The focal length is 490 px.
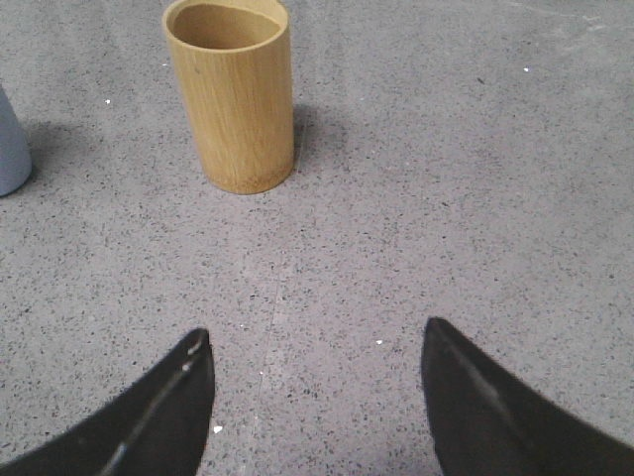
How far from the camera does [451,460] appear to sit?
0.097m

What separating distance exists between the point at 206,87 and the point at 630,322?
319mm

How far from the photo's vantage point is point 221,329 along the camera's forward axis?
32.3 centimetres

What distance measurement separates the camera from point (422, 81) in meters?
0.492

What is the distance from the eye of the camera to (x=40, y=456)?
0.218 ft

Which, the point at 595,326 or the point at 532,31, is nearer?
the point at 595,326

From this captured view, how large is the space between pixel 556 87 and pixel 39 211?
0.482 meters

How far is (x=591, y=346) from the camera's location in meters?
0.318

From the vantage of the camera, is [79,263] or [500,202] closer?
[79,263]

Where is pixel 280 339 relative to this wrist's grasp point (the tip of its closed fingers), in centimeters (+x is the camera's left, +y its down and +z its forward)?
(2.4, 4.2, 20.2)

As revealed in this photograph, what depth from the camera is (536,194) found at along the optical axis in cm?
39.9

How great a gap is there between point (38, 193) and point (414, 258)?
30.0 cm

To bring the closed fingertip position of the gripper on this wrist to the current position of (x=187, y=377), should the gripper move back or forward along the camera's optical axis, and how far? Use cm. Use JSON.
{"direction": "back", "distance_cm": 2.5}

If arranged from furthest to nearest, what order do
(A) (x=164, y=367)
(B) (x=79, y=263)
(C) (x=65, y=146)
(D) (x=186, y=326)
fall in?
1. (C) (x=65, y=146)
2. (B) (x=79, y=263)
3. (D) (x=186, y=326)
4. (A) (x=164, y=367)

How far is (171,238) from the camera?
367 millimetres

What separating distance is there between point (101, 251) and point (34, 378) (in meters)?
0.096

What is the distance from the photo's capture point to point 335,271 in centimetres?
35.1

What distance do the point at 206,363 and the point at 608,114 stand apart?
487 mm

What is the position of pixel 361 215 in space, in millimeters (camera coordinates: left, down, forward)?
(-37, -9, 384)

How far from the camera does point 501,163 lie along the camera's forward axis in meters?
0.422

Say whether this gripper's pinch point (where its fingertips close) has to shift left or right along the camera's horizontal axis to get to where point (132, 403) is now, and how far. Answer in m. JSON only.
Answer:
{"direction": "left", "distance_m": 0.033}

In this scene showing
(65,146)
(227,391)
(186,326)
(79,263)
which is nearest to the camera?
(227,391)

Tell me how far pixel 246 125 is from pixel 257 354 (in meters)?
0.154

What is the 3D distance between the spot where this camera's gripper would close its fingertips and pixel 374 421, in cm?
19.3

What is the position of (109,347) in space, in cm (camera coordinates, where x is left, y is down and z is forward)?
(13.0, 7.7, 31.4)

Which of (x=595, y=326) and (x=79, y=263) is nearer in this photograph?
(x=595, y=326)

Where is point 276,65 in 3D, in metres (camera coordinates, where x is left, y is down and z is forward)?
(0.024, -0.106, 0.323)
